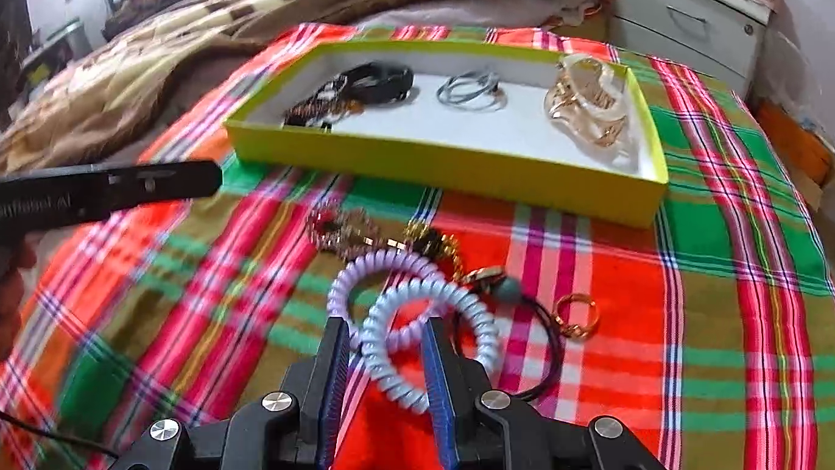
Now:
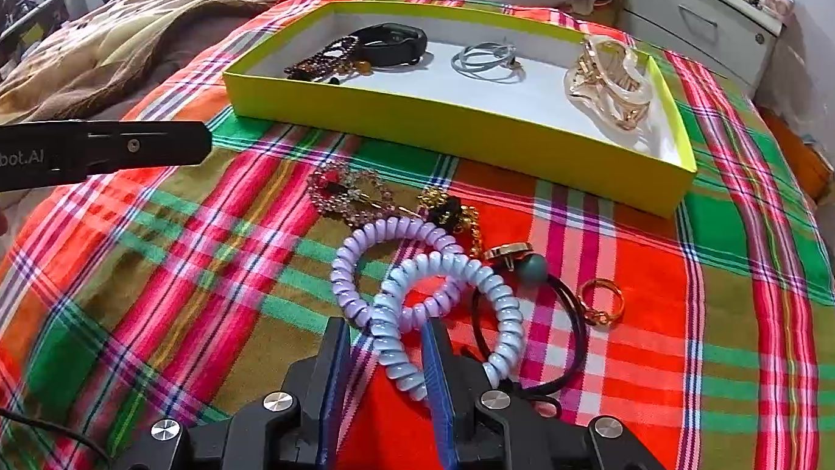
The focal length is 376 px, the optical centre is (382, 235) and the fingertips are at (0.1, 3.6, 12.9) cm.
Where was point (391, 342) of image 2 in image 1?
[380, 358]
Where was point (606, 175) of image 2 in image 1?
[579, 195]
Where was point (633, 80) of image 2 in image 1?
[610, 96]
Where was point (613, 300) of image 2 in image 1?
[588, 312]
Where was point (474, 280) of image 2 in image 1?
[453, 303]
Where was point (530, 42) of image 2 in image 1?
[512, 67]
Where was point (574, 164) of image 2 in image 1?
[549, 188]
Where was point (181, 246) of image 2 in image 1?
[196, 284]
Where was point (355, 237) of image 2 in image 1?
[347, 270]
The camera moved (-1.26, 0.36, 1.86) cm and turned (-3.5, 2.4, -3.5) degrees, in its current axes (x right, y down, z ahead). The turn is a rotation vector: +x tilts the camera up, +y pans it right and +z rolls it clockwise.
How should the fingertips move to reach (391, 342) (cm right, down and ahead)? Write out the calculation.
Same point in image 1: (380, 358)
Lens distortion: small
Without the rotation = (380, 358) rotated by (3.5, -2.4, 3.5) degrees = (358, 332)
Disparity in x = 358 - 391 = -33 px
Pixels from centre = 358 - 382 = -24 px
Depth = (focal length · move right - pixels from centre · move ahead) / disparity = (376 · (-1.26) - (-24) · 1.86) / (-33) = (-473.76 - (-44.64)) / (-33) = -429.12 / (-33) = 13.0 cm
Right of the camera = (x - centre x) · depth / focal length = (391 - 382) · 13.0 / 376 = 0.3 cm
Down from the camera = (y - centre y) · depth / focal length = (342 - 235) · 13.0 / 376 = 3.7 cm
Offset = (right, down, depth) - fingertips = (0.3, 3.7, 13.0) - (0.1, 3.6, 12.9) = (0.2, 0.1, 0.1) cm
Is that point where the fingertips would close? yes
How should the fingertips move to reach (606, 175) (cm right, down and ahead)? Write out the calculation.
Same point in image 1: (579, 195)
Lens distortion: too large to triangulate
Estimated depth ≈ 15.6 cm
Right of the camera ≈ 10.8 cm
Down from the camera ≈ -2.9 cm
Offset = (right, down, depth) - fingertips = (10.8, -2.9, 15.6) - (0.1, 3.6, 12.9) = (10.7, -6.5, 2.7) cm
Is that point where the fingertips would close? no
